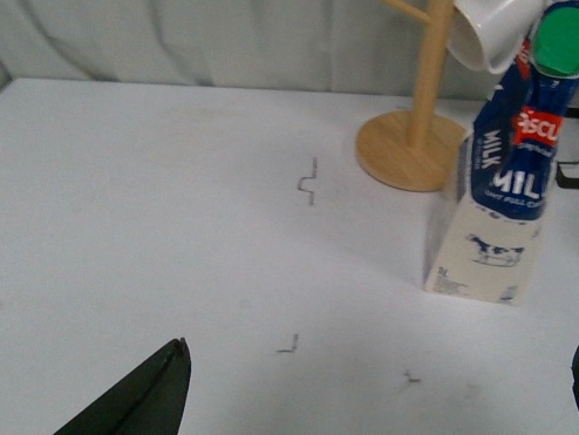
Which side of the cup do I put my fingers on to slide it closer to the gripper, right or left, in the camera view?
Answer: right
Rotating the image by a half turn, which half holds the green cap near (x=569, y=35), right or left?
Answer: left
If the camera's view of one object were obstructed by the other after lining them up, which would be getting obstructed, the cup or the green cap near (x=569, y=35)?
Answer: the cup
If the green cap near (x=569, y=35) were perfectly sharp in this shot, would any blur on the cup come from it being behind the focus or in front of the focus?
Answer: behind the focus
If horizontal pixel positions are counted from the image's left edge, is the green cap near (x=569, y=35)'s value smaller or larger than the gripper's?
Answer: larger
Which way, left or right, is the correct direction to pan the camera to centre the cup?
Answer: right
